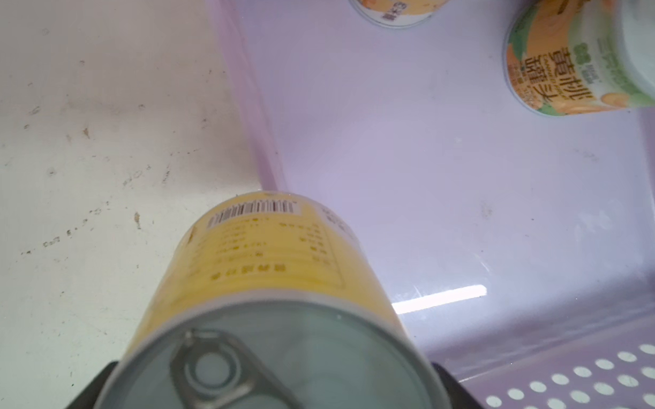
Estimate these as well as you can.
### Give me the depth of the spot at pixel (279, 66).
Approx. 8.9 inches

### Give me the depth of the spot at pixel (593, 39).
Approx. 7.2 inches

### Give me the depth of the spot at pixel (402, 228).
Approx. 10.0 inches

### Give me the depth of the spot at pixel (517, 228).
Approx. 10.4 inches

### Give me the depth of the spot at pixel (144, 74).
Approx. 8.4 inches

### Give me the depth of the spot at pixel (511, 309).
Approx. 10.8 inches

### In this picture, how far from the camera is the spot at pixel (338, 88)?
Approx. 9.2 inches

